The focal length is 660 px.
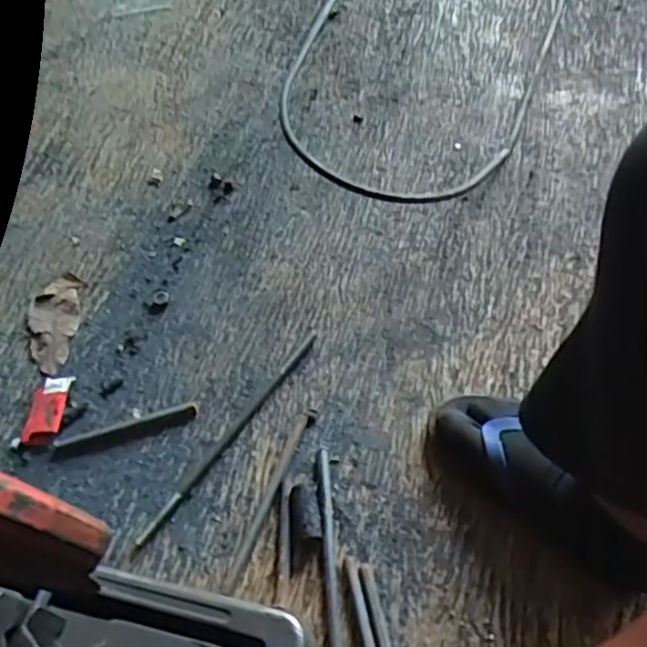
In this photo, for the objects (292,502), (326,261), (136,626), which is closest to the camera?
(136,626)

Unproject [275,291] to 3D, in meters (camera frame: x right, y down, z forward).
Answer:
(-0.061, -0.041, 0.836)

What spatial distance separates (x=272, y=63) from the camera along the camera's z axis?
110.8 centimetres

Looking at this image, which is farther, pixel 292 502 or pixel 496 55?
pixel 496 55

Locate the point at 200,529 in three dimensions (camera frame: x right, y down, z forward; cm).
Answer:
(-12.5, 21.1, 67.2)

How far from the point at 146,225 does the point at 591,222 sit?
0.60 m

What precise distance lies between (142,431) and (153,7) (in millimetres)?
878

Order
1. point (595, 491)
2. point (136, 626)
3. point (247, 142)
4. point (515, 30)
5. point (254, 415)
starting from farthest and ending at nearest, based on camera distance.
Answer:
point (515, 30) → point (247, 142) → point (254, 415) → point (136, 626) → point (595, 491)

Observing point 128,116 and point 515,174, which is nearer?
point 515,174

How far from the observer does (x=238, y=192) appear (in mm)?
936

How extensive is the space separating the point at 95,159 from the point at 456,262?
1.874 feet

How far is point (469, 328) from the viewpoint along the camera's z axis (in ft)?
2.56

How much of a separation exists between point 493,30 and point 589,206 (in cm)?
42.0

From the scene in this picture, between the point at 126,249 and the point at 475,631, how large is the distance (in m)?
0.63

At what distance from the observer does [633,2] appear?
1.11 meters

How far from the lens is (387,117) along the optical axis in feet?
3.29

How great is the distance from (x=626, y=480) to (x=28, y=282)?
2.442 feet

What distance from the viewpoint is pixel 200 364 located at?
0.78m

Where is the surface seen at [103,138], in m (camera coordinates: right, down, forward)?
(-0.345, -0.290, 1.032)

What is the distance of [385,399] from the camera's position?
2.418ft

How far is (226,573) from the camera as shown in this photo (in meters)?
0.65

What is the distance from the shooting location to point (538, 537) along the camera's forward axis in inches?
25.11
